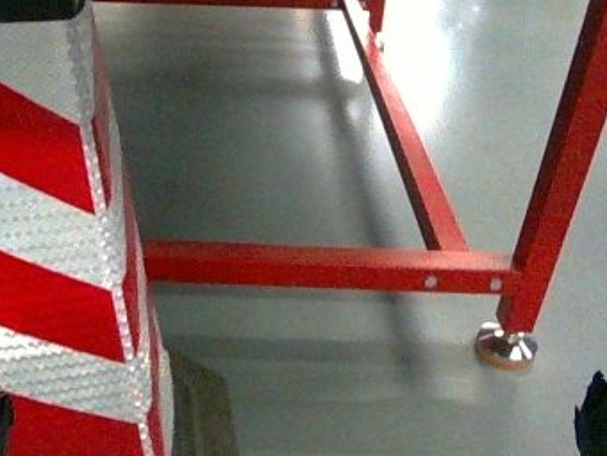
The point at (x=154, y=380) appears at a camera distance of 24.8 inches.
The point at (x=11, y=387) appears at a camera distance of 21.2 inches.
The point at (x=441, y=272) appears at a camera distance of 35.1 inches.
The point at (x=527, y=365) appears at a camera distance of 37.9 inches.
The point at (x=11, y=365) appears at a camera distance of 21.0 inches.
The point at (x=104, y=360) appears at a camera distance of 21.7 inches.
